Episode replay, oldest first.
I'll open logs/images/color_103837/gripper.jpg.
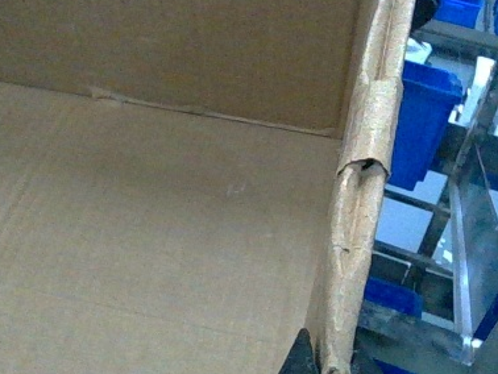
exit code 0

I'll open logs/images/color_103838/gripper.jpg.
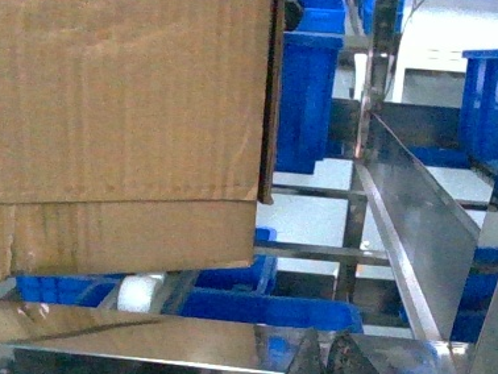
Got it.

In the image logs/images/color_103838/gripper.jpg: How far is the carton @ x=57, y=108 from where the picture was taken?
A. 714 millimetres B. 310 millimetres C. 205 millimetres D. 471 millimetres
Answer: B.
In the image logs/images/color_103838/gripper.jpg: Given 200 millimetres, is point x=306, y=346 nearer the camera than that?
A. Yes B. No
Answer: A.
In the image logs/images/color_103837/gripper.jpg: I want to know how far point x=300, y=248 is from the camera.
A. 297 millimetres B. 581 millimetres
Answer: A.
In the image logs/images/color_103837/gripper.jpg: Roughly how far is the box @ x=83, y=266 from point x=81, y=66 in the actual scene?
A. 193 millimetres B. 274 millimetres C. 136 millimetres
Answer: C.
